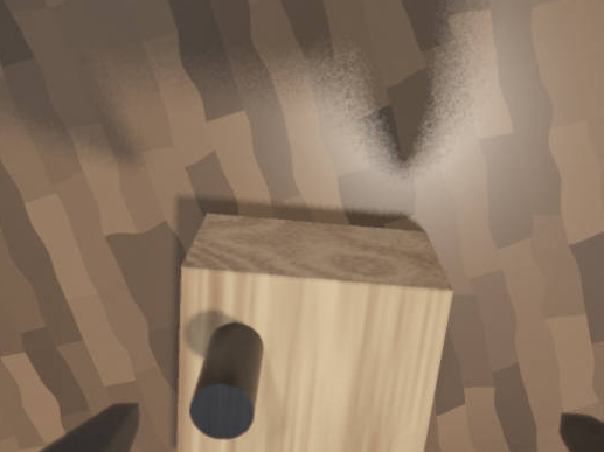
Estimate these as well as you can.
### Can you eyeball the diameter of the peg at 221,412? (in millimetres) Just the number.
14

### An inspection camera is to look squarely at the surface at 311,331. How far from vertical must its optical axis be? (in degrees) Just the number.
0

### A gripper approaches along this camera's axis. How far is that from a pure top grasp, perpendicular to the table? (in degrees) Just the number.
19

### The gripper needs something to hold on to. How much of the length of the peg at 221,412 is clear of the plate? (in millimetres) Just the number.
29

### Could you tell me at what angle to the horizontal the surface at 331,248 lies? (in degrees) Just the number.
90

